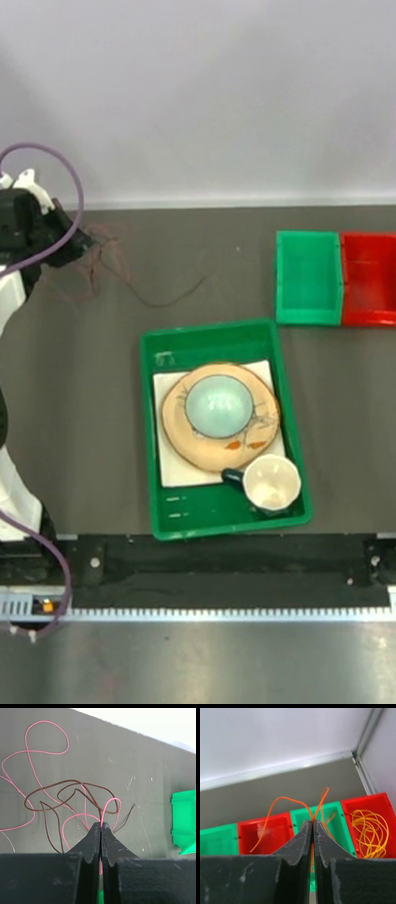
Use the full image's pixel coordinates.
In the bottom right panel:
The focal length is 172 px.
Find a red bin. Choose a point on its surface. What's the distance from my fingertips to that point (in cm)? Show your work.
Where the fingertips would meet: at (313, 823), depth ≈ 14.9 cm
Red bin: at (271, 829), depth ≈ 45.5 cm
Ahead = object depth − fingertip depth = 45.5 − 14.9 = 30.6 cm
Right of the fingertips ≈ -11.8 cm
Down from the fingertips ≈ 5.7 cm
Straight-line distance = √(ahead² + right² + down²) = √(30.6² + (-11.8)² + 5.7²) = 33.3 cm
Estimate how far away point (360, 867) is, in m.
0.032
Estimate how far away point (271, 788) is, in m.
0.504
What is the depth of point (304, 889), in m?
0.057
